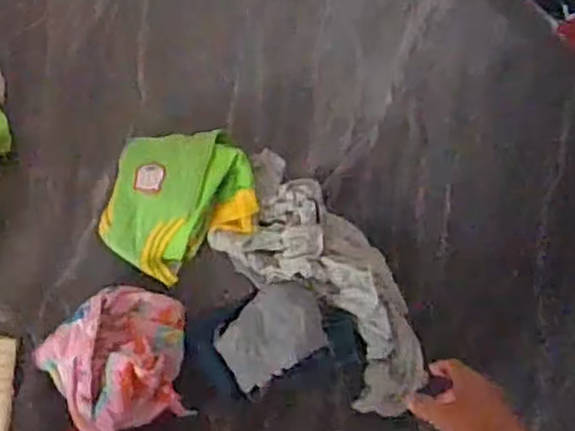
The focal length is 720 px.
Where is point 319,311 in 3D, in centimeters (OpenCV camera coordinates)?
(5.4, 16.9, 129.7)

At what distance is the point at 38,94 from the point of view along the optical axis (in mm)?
1266

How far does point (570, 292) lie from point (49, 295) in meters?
0.99

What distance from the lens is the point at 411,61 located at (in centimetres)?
147.1

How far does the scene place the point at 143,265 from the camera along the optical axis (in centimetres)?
122.0

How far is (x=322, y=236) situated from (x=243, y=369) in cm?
26.9

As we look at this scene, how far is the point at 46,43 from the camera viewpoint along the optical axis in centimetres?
128.2

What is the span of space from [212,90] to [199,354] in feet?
1.57

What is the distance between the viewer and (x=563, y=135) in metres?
1.53

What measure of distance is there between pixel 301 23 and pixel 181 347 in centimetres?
63.7

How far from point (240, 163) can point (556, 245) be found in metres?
0.68

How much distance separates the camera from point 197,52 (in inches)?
52.30

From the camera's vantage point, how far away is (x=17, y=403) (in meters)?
1.18

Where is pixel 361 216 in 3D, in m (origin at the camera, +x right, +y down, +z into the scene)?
(0.139, 0.002, 1.417)

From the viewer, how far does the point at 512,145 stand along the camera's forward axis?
1535mm

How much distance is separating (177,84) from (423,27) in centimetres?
51.4

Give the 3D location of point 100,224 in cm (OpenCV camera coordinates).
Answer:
(-33.2, 1.5, 125.6)

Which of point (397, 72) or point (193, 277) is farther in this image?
point (397, 72)

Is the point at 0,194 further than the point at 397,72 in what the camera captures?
No

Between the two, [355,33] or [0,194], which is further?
[355,33]

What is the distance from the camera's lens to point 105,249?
1276 mm
